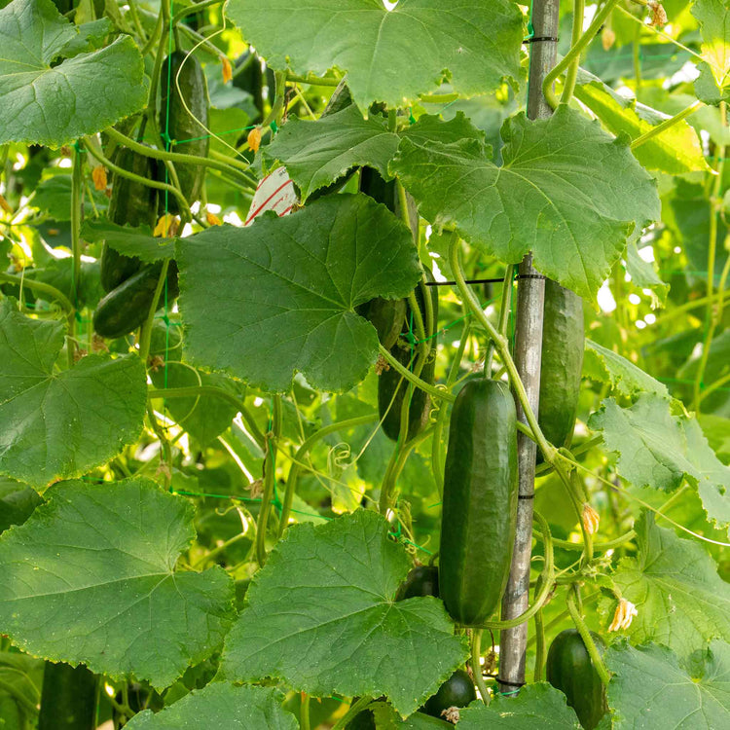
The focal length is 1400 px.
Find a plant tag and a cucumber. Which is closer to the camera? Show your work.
Plant tag: at (273, 196), depth ≈ 105.1 cm
Cucumber: at (478, 502), depth ≈ 94.1 cm
Depths: 94.1 < 105.1
Closer to the camera: cucumber
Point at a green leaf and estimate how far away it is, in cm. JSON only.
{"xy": [536, 196], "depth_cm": 88.4}
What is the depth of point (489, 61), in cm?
87.5
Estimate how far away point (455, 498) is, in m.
0.954
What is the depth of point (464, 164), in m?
0.901
